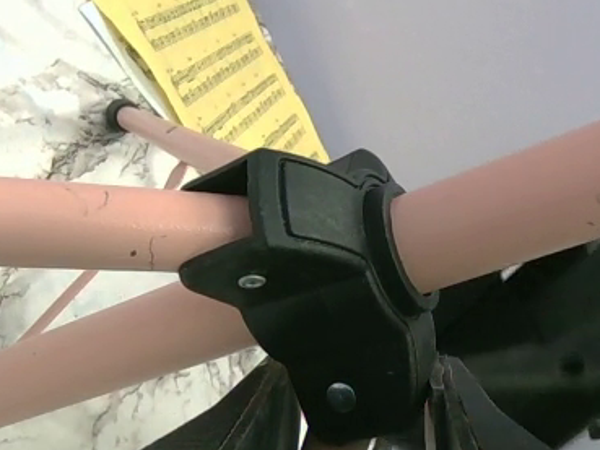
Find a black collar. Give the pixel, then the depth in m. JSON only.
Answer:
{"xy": [329, 299], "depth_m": 0.107}

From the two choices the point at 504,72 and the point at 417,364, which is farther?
the point at 504,72

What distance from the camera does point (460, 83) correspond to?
0.64 metres

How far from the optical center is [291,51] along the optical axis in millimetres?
693

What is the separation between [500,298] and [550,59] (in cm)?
44.6

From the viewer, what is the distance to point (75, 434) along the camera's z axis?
31.3cm

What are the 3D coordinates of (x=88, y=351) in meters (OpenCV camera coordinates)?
(-0.044, 0.027, 0.140)

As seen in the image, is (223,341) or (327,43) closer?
(223,341)

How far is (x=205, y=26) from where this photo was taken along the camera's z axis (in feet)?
1.81

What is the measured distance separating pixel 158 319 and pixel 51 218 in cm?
3.9

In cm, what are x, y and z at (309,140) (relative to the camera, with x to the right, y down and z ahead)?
(1.1, -8.3, 65.4)

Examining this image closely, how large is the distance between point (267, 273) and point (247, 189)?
0.01 m

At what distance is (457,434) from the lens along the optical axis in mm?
91

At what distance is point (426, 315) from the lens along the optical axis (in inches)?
4.72

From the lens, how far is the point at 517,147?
0.64 m

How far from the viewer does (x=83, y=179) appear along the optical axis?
1.250 ft

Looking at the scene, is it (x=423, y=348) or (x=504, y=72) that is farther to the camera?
(x=504, y=72)
